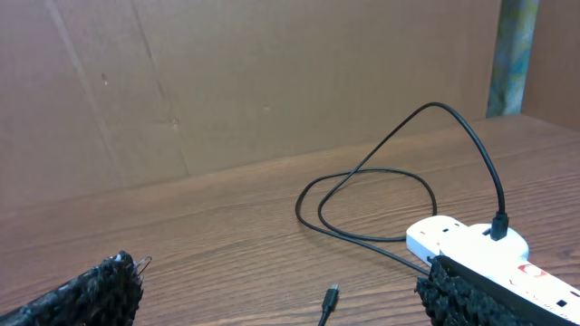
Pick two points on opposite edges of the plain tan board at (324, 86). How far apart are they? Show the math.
Actual size ≈ 66.5 cm
Edge pixels: (166, 86), (488, 86)
Size in pixels = 488 − 166 = 322 px
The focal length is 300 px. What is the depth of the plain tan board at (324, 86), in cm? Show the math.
Depth = focal length × actual size / size in pixels = 300 × 66.5 / 322 = 62.0 cm
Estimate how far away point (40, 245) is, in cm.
49.0
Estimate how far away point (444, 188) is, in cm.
43.3
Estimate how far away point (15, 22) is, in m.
0.509
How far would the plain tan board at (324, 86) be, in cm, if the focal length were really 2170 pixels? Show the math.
Depth = focal length × actual size / size in pixels = 2170 × 66.5 / 322 = 448.2 cm
